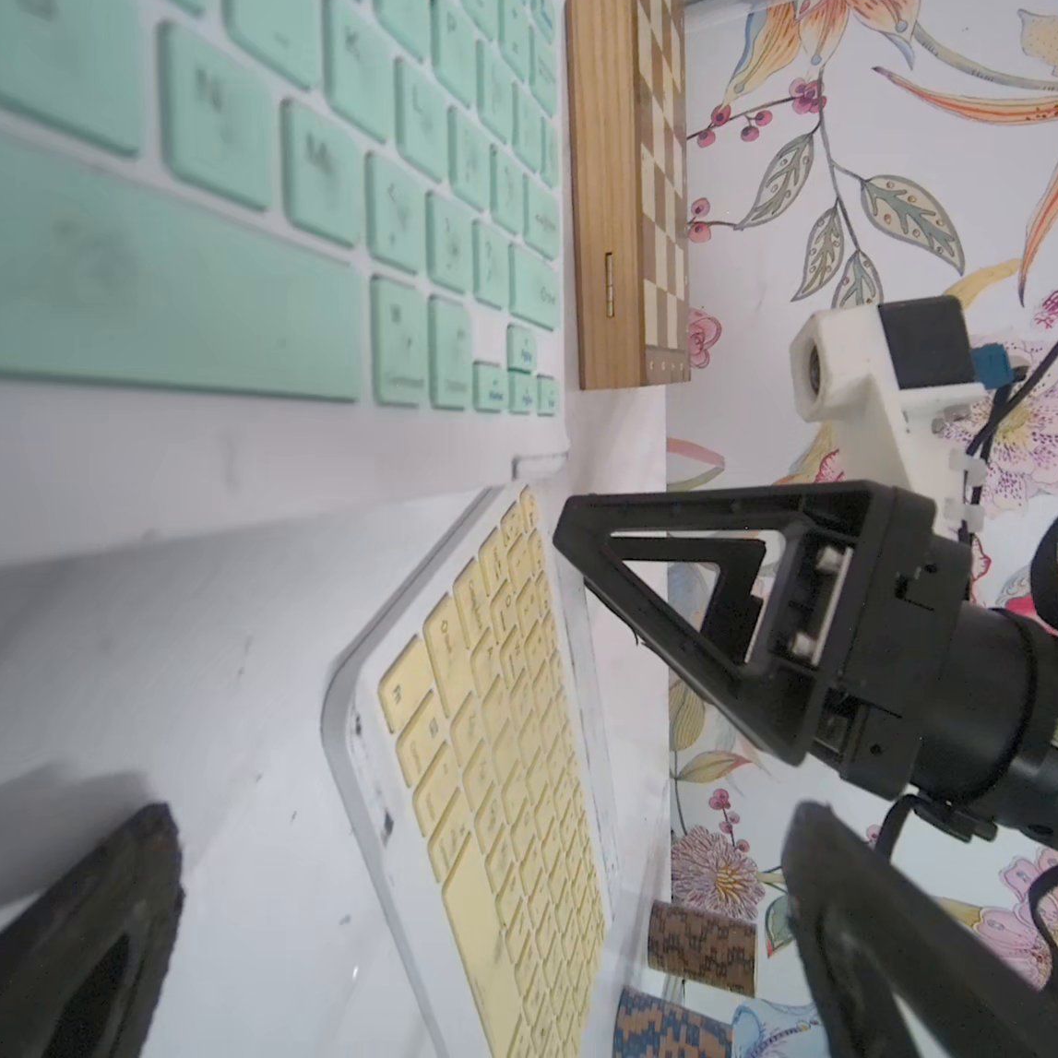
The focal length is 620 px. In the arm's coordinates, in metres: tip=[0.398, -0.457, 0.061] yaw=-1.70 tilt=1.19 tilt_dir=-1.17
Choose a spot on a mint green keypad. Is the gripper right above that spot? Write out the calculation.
Mint green keypad: pixel (219, 137)
Where the gripper would land: (264, 786)
Error right in the picture ≈ -0.039 m
Error up in the picture ≈ 0.086 m
Picture right, in the arm's axes = (cos(yaw), sin(yaw)) = (cos(-1.70), sin(-1.70)) = (-0.129, -0.992)
Picture up, in the arm's axes = (-sin(yaw), cos(yaw)) = (0.992, -0.129)
Move = error right * picture right + error up * picture up = -0.039 * (-0.129, -0.992) + 0.086 * (0.992, -0.129) = (0.090, 0.028) m
Target = tip + move = (0.398, -0.457) + (0.090, 0.028) = (0.488, -0.429) m
Length of the move = sqrt(0.090^2 + 0.028^2) = 0.094 m
Lined up (within 0.02 m)? 0.094 >= 0.02, so no
